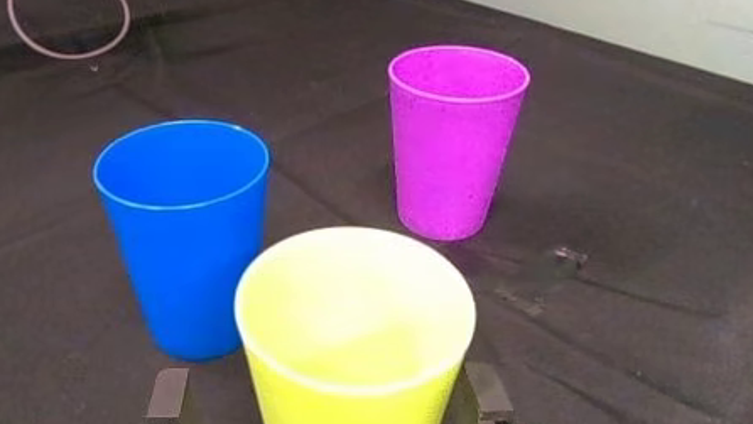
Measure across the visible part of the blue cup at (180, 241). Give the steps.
Real span ≈ 5.3 cm
Edges: (126, 262), (262, 212)
Span in the image = √((262 - 126)² + (262 - 212)²) = 145 px
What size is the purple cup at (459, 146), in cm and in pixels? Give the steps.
Real span ≈ 9.6 cm
Edges: (459, 46), (459, 239)
Span in the image = 239 - 46 = 193 px
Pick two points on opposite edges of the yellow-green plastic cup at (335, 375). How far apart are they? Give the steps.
Real span ≈ 5.0 cm
Edges: (252, 375), (456, 375)
Span in the image = 456 - 252 = 204 px
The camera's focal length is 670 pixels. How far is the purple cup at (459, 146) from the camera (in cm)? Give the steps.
Distance from the camera = focal length × real span / span in the image = 670 × 9.6 / 193 = 33.3 cm
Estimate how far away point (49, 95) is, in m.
0.490
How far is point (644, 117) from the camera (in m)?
0.436
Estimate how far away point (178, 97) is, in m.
0.482
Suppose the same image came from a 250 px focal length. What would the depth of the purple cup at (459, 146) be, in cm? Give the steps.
Distance from the camera = focal length × real span / span in the image = 250 × 9.6 / 193 = 12.4 cm
